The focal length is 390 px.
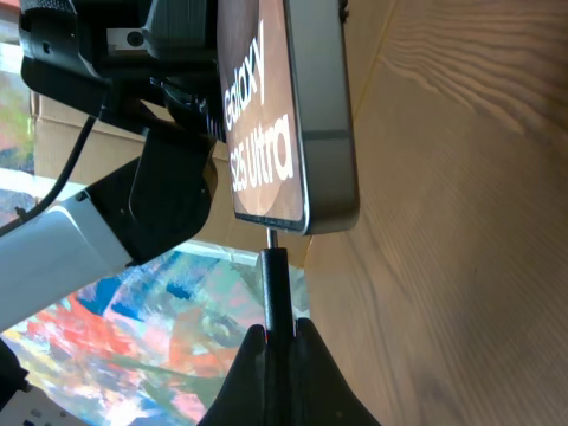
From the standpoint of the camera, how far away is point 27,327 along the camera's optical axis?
95.5cm

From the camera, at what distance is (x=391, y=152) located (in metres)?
0.512

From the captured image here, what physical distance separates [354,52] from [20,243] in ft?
1.966

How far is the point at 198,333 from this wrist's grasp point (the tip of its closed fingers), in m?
0.948

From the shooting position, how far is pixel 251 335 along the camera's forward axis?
3.26 inches

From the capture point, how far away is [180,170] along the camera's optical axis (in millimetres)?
225

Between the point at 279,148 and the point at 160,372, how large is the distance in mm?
1112

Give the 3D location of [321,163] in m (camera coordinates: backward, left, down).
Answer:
(-0.068, -0.006, -0.009)

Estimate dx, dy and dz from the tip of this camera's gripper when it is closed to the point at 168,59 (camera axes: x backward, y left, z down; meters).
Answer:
(-0.046, 0.039, -0.091)

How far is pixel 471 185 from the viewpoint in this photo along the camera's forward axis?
326 millimetres

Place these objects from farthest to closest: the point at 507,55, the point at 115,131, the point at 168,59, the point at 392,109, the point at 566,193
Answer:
the point at 115,131 > the point at 392,109 > the point at 507,55 > the point at 566,193 > the point at 168,59

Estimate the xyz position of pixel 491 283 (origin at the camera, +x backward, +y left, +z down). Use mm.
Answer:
(-278, -148, 50)

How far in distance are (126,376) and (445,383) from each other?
984mm

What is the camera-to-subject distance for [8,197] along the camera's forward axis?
0.779 m

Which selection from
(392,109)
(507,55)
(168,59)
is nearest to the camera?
(168,59)

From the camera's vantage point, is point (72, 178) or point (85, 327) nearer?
point (72, 178)

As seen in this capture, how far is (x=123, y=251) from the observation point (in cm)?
23.2

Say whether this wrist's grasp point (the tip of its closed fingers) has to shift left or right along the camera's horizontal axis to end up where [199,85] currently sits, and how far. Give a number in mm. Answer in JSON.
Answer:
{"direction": "left", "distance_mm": 35}

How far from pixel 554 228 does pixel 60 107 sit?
768 mm

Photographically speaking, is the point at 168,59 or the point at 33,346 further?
the point at 33,346

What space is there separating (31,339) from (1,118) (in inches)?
23.22

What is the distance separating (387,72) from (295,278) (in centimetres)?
49.8

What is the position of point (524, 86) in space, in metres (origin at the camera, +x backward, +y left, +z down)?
(-0.288, -0.178, -0.093)

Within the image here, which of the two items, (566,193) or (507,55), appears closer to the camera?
(566,193)

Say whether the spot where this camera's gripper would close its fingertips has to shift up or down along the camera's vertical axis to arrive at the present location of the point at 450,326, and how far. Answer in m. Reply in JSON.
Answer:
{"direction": "down", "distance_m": 0.056}

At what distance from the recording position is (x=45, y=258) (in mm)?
232

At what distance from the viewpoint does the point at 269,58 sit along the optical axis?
0.254 ft
